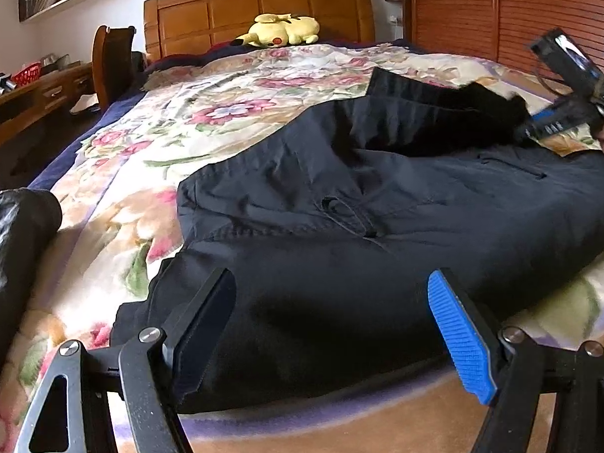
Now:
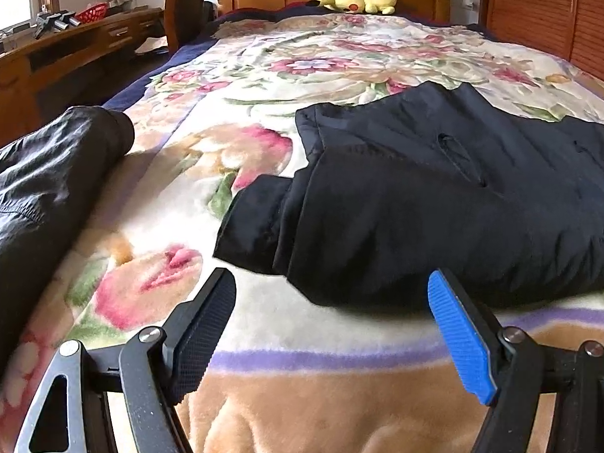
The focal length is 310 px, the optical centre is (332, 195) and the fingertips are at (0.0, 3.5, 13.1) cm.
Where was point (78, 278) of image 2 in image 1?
[25, 360]
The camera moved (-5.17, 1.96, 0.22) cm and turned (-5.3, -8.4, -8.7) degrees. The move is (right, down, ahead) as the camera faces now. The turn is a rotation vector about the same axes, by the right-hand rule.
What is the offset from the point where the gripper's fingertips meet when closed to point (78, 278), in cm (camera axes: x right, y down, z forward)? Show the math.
In image 1: (25, 360)
Lens distortion: too large to triangulate
Estimated depth ≈ 16.9 cm
Right of the camera ≈ -19.2 cm
Down from the camera ≈ 6.3 cm
From the fingertips = (right, down, depth) − fingertips = (-19.2, 6.3, 16.9) − (0.0, 3.5, 13.1) = (-19.2, 2.8, 3.8) cm
Between the fingers? no
